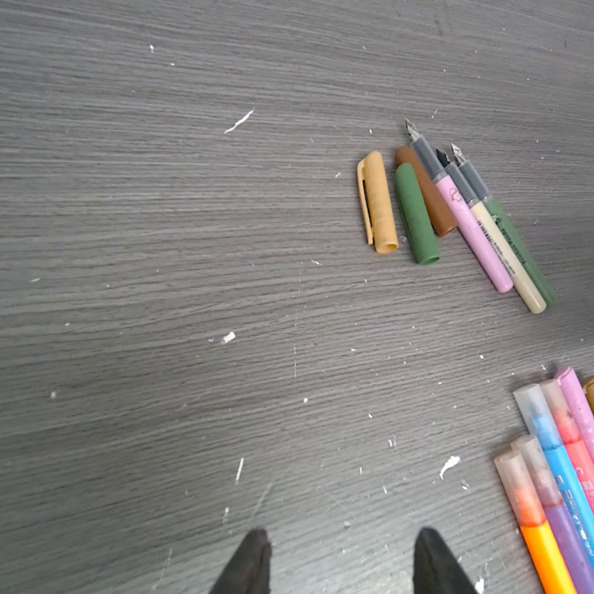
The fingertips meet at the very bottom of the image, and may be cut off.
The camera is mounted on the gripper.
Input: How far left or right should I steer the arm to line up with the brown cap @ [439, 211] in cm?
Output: 6.6 right
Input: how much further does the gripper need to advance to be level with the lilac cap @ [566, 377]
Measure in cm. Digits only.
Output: 14.7
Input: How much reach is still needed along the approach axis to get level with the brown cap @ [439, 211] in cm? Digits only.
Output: 19.0
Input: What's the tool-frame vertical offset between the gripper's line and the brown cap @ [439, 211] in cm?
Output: 4.1 up
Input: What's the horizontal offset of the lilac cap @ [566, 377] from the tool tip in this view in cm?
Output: 14.7 right
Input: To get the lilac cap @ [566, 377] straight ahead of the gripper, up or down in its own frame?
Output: down
